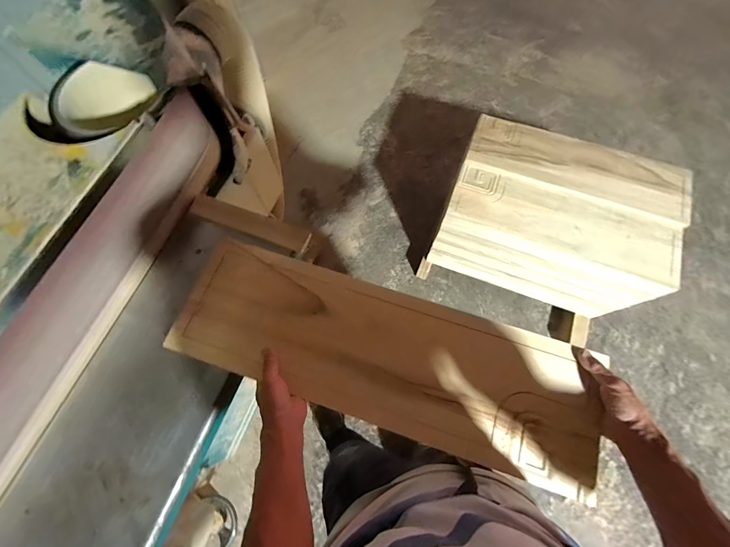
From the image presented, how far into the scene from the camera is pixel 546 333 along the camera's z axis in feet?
4.416

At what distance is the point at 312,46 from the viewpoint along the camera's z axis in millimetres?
1994

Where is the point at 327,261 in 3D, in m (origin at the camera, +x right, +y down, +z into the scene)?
(-0.181, -0.057, 1.489)

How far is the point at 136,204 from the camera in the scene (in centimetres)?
54.9

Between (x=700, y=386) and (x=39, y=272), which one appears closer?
(x=39, y=272)

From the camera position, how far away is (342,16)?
6.425 ft

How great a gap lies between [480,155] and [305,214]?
869 millimetres

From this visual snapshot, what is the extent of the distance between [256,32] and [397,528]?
2.661m

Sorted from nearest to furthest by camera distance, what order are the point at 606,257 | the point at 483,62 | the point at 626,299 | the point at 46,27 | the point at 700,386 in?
the point at 46,27, the point at 606,257, the point at 626,299, the point at 700,386, the point at 483,62

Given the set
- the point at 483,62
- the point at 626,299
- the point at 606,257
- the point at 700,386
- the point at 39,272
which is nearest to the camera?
the point at 39,272

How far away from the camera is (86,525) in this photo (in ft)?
1.560

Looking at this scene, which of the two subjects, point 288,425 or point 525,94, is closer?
point 288,425

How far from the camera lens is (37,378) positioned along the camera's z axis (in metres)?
0.526

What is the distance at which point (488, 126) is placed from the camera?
1.089m

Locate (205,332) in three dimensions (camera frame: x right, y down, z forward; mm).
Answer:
(-270, 100, 525)

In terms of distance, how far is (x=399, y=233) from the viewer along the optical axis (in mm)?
1529

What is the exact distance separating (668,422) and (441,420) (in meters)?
1.277

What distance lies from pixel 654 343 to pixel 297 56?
96.35 inches

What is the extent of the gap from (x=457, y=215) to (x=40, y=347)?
3.359 feet

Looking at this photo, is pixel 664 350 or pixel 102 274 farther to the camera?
pixel 664 350

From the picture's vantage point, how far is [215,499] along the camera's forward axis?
3.377ft

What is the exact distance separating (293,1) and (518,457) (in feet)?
8.848

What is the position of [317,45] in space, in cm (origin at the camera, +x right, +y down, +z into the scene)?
(-30.1, -145.6, 198.2)
